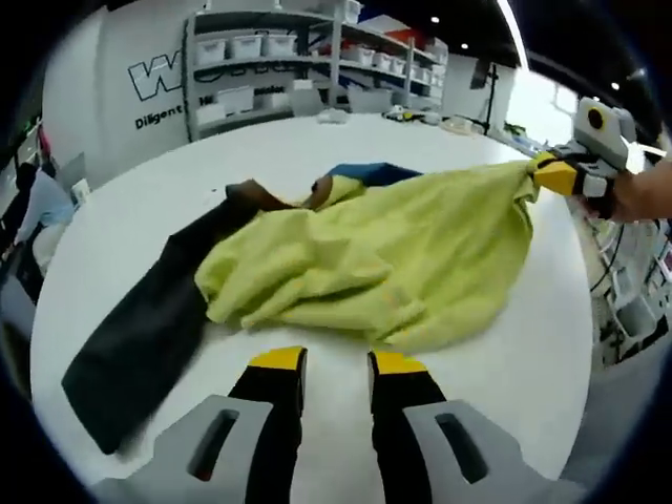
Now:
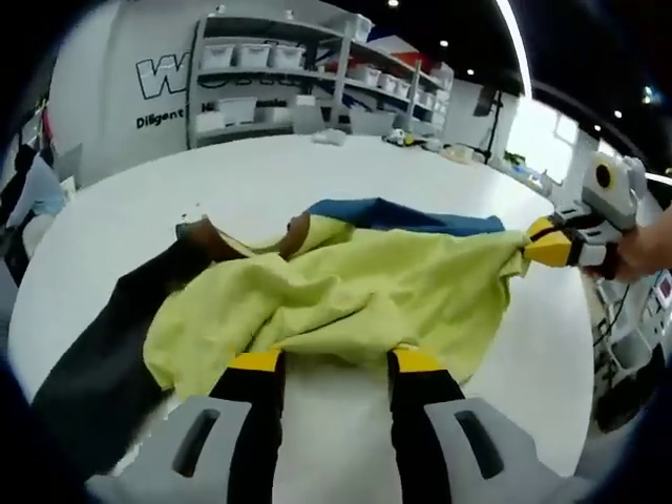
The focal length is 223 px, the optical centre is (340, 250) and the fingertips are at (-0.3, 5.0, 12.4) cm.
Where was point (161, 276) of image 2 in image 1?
[210, 229]
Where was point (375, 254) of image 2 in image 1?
[392, 201]
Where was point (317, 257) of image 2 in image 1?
[340, 209]
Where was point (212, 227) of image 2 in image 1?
[258, 185]
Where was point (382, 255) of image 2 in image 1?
[399, 202]
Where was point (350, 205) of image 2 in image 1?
[361, 168]
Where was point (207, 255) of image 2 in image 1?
[252, 210]
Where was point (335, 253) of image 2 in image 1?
[354, 205]
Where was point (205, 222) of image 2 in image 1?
[251, 181]
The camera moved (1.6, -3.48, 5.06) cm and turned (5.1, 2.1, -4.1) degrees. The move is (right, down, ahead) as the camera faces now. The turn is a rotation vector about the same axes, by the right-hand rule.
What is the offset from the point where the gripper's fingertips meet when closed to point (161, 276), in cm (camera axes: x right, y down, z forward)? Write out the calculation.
Same point in image 1: (210, 229)
Lens distortion: too large to triangulate
Depth ≈ 13.5 cm
Right of the camera ≈ -14.4 cm
Down from the camera ≈ 2.1 cm
From the fingertips = (right, down, depth) − fingertips = (-14.4, 2.1, 13.5) − (-0.3, 5.0, 12.4) = (-14.1, -2.9, 1.1) cm
Between the fingers? no
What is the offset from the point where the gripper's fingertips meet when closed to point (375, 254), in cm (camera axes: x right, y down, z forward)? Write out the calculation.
Same point in image 1: (392, 201)
Lens distortion: too large to triangulate
Depth ≈ 18.8 cm
Right of the camera = (x − centre x) × depth ÷ focal length = (375 − 340) × 18.8 ÷ 223 = 3.0 cm
Down from the camera = (y − centre y) × depth ÷ focal length = (254 − 250) × 18.8 ÷ 223 = 0.3 cm
From the fingertips = (right, down, depth) − fingertips = (3.0, 0.3, 18.8) − (-0.3, 5.0, 12.4) = (3.3, -4.7, 6.4) cm
Between the fingers? no
